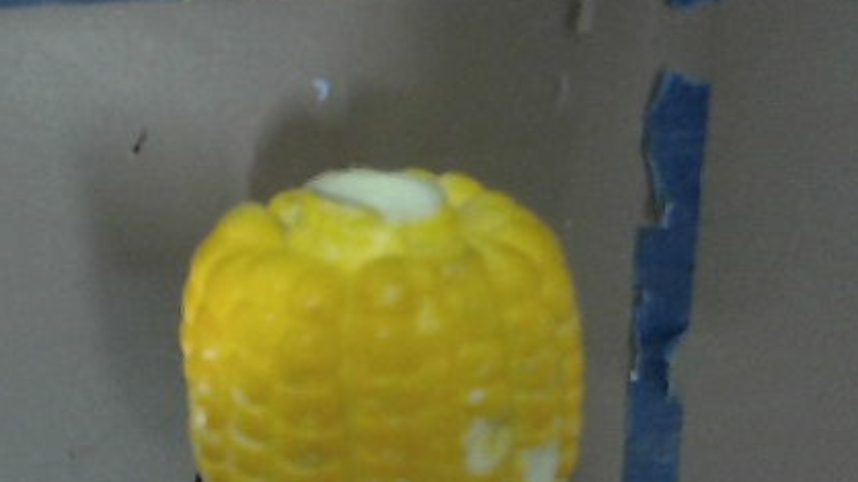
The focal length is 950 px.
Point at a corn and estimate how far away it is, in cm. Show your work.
Position in the image: (380, 323)
Endpoints: (189, 406), (579, 406)
Size in pixels = 579 - 189 = 390 px
Physical size ~ 5.2 cm
Distance = focal length * physical size / size in pixels = 950 * 5.2 / 390 = 12.7 cm
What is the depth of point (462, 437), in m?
0.120
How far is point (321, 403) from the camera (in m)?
0.117
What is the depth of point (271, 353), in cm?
11.8
